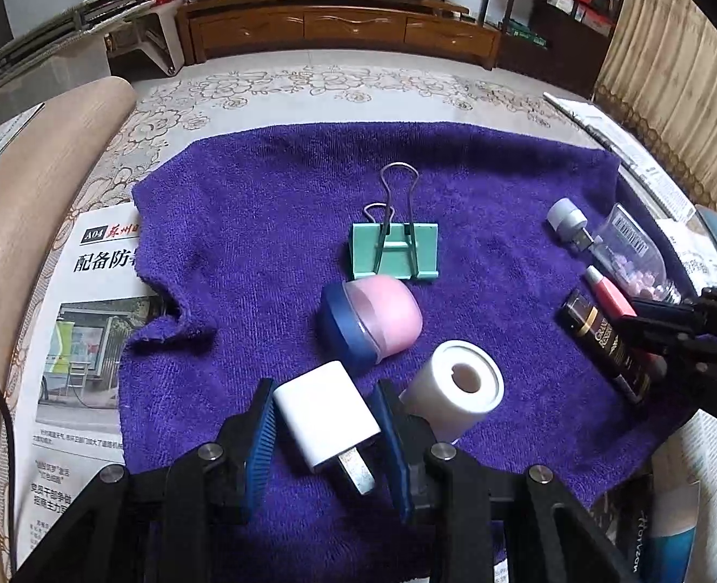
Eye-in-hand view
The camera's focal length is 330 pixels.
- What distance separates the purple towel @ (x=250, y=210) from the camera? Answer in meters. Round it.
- 0.17 meters.
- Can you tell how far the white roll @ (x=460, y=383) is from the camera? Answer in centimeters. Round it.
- 11 centimeters.
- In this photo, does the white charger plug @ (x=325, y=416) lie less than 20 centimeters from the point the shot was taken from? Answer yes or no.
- Yes.
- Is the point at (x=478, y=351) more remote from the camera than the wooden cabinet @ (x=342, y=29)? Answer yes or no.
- No.
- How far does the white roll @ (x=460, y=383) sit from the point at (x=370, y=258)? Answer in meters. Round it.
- 0.07 meters.
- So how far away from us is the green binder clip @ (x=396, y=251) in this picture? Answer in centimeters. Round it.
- 15 centimeters.
